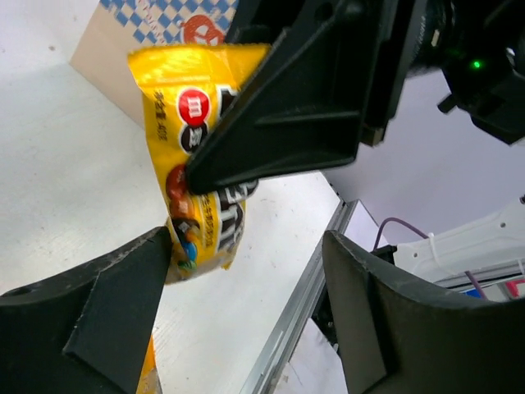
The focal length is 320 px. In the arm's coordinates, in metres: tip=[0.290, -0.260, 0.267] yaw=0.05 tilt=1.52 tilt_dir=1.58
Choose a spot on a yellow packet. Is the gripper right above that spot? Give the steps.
Yellow packet: at (189, 84)
Where the gripper would land: (74, 331)
Offset right in the picture ≈ -0.057 m (as if seen from straight overhead; perspective puts the point's pixel right of the landing spot)
Offset up in the picture ≈ 0.023 m
Picture right, in the arm's axes = (cos(yaw), sin(yaw)) = (cos(0.05), sin(0.05)) = (0.999, 0.050)
Picture up, in the arm's axes = (-sin(yaw), cos(yaw)) = (-0.050, 0.999)
Move = offset right * picture right + offset up * picture up = -0.057 * (0.999, 0.050) + 0.023 * (-0.050, 0.999) = (-0.058, 0.020) m
Target = tip + move = (0.290, -0.260) + (-0.058, 0.020) = (0.232, -0.240) m
Length of the move = sqrt((-0.058)^2 + 0.020^2) = 0.061 m
Lined up (within 0.02 m)? 0.061 >= 0.02, so no
